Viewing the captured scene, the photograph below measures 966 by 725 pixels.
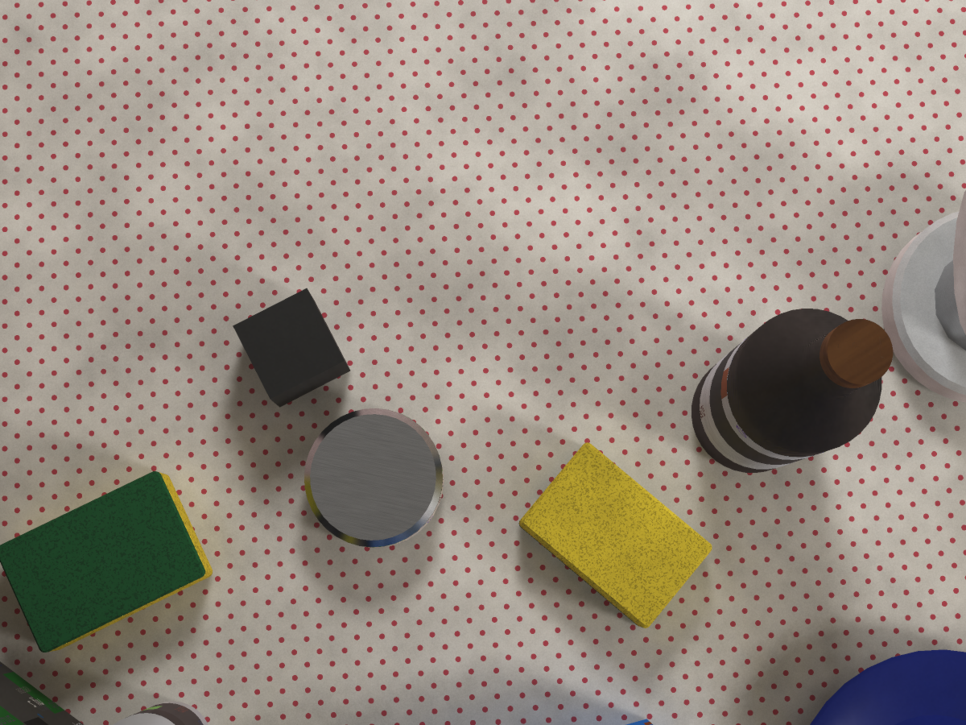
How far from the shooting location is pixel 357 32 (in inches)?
42.66

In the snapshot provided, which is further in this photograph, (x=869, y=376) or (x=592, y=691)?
(x=592, y=691)

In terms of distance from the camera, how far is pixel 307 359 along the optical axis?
39.60 inches

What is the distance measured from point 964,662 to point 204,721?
18.42 inches

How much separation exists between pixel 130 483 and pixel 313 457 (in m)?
0.112

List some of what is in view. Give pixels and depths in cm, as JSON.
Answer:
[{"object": "can", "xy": [373, 478], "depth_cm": 101.3}, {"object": "block", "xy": [291, 348], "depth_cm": 100.7}]

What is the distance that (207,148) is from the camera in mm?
1073

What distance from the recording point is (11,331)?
105.8cm

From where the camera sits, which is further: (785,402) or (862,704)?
(862,704)

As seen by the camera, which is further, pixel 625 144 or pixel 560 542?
pixel 625 144

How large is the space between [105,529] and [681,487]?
0.357m

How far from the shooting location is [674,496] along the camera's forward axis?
104.7cm

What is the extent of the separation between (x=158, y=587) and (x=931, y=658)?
1.552 ft

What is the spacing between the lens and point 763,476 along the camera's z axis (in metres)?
1.049

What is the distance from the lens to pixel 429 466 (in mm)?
1014

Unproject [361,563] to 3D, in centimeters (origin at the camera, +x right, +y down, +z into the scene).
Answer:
(-7.6, 12.6, 104.1)

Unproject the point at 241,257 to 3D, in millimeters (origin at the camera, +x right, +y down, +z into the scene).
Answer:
(-155, -67, 1065)

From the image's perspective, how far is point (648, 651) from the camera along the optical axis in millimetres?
1035
